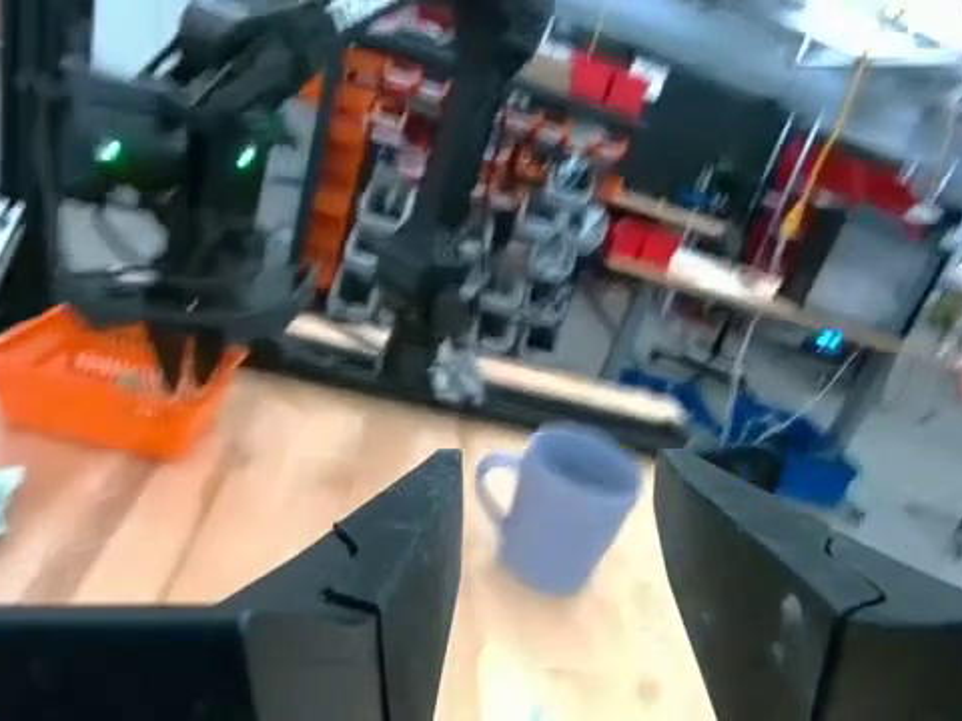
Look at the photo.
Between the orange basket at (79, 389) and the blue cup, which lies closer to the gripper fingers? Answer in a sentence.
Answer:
The blue cup is nearer.
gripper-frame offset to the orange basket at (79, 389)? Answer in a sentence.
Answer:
It's 29.0 cm left, 11.2 cm down and 30.3 cm forward in the gripper's frame.
